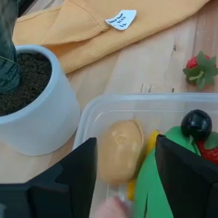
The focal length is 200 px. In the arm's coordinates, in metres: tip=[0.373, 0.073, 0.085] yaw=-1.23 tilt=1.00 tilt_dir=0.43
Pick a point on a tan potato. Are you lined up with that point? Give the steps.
Tan potato: at (119, 149)
Where the gripper would land if lowered vertically: (129, 179)
Gap right in the image ~ -0.006 m
Gap up in the image ~ 0.021 m
Image right, in the arm's axes = (cos(yaw), sin(yaw)) = (cos(-1.23), sin(-1.23)) = (0.334, -0.942)
Image up, in the arm's axes = (-sin(yaw), cos(yaw)) = (0.942, 0.334)
Move = gap right * image right + gap up * image up = -0.006 * (0.334, -0.942) + 0.021 * (0.942, 0.334) = (0.018, 0.013) m
New position = tip + move = (0.373, 0.073) + (0.018, 0.013) = (0.391, 0.086) m
Length of the move = sqrt(0.018**2 + 0.013**2) = 0.022 m
Lined up (within 0.02 m)? 0.022 >= 0.02, so no
